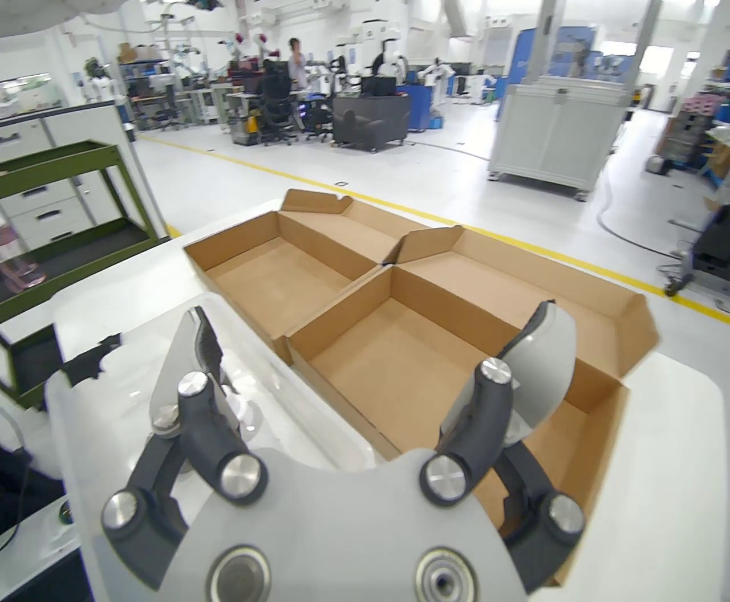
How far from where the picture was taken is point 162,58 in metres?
5.287

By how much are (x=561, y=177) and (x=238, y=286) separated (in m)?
2.704

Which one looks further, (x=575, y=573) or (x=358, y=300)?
(x=358, y=300)

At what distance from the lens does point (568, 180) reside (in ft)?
6.924

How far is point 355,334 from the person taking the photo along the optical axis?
42.4cm

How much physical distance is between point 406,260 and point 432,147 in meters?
4.039

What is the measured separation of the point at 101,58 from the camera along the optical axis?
191.60 inches

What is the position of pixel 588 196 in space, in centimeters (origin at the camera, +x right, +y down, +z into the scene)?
(214.0, -87.7, 231.0)

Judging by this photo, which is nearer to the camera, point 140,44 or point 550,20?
point 550,20

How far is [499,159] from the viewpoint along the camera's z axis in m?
2.379

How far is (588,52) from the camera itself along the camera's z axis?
2272mm

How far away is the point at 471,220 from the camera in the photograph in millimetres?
2005

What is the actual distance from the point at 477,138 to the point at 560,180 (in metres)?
2.558

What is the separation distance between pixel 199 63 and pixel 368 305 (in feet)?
25.856

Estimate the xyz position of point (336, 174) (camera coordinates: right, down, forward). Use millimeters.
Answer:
(-171, -1287, 2952)

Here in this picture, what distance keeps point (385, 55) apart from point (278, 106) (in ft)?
5.761

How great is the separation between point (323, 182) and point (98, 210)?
5.932ft

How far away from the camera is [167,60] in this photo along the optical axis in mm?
5196

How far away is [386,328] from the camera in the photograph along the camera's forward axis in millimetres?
430

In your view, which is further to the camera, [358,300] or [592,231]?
[592,231]

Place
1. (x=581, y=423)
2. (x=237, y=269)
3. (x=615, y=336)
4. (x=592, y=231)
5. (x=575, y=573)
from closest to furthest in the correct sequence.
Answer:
(x=575, y=573), (x=581, y=423), (x=615, y=336), (x=237, y=269), (x=592, y=231)

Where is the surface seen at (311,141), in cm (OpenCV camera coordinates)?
(-66.9, -247.9, 439.5)

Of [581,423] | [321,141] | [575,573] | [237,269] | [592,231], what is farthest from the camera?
[321,141]
